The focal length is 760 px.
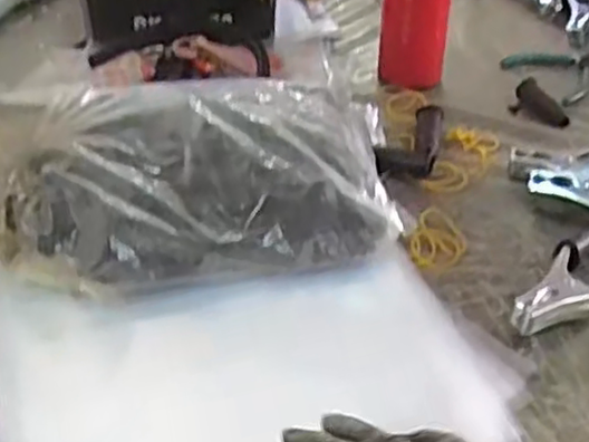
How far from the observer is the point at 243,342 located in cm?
52.8

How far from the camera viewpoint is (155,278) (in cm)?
51.4

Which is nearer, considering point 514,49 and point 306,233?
point 306,233

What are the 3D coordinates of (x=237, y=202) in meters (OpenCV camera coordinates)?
(-0.038, -0.012, 0.526)

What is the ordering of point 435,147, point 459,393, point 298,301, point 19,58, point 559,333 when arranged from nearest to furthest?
1. point 459,393
2. point 559,333
3. point 298,301
4. point 435,147
5. point 19,58

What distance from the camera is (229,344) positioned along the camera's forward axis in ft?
1.73

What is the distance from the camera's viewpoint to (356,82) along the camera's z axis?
764 millimetres

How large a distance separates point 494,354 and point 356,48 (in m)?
0.42

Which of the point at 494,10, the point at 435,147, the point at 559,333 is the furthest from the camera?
the point at 494,10

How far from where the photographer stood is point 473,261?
55.7 cm

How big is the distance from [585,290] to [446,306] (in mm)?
93

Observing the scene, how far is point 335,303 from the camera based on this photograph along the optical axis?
1.782 ft

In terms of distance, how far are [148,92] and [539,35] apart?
467mm

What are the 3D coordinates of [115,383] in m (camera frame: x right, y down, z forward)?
(-0.112, 0.102, 0.493)

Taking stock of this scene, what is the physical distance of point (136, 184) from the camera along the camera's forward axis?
0.53 m

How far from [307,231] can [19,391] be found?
7.95 inches

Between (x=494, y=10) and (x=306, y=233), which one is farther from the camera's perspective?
(x=494, y=10)

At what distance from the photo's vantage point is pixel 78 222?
1.756 ft

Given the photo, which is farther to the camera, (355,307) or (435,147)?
(435,147)

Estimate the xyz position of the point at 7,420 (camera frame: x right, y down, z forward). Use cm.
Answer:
(-16.3, 11.4, 45.3)

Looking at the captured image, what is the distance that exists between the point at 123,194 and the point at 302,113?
0.16 m

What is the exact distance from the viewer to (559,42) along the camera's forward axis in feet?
2.73

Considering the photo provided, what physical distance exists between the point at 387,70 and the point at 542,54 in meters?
0.18
